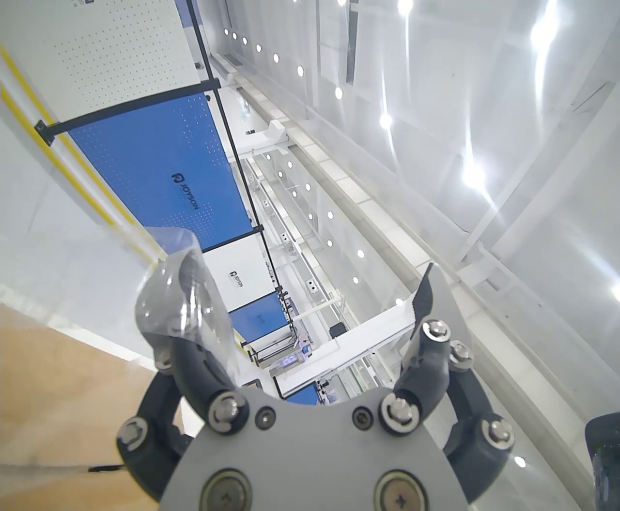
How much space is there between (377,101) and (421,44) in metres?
1.42

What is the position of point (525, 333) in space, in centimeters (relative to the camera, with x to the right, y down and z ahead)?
(418.7, 157.2, 441.8)

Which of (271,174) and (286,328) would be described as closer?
(286,328)

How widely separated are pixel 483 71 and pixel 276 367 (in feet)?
23.24

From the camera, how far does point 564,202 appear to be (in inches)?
126.89

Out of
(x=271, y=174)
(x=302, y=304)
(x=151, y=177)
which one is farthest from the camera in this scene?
(x=271, y=174)

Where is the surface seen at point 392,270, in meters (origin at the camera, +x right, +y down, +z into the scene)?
(2.057, 0.415, 6.288)

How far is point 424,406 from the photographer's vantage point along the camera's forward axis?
62 millimetres

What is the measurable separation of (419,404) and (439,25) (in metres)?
5.63

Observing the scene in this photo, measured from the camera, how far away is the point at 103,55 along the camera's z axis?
3.986ft

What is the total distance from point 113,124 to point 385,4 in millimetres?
5421

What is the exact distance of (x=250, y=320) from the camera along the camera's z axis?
3875mm

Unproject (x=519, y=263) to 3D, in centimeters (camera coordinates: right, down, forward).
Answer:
(375.6, 16.0, 412.3)

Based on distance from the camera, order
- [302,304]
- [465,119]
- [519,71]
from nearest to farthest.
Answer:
[519,71] < [465,119] < [302,304]

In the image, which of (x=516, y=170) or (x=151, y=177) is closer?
(x=151, y=177)

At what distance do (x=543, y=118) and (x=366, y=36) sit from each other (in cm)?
391.0

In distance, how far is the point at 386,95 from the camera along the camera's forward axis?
5008 mm

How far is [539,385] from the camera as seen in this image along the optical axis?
13.254 feet

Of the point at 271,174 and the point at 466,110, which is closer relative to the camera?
the point at 466,110

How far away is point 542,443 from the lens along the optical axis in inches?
157.79

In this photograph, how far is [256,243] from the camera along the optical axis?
273.3 cm

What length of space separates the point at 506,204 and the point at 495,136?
120.5 cm

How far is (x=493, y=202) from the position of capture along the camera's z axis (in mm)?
4120
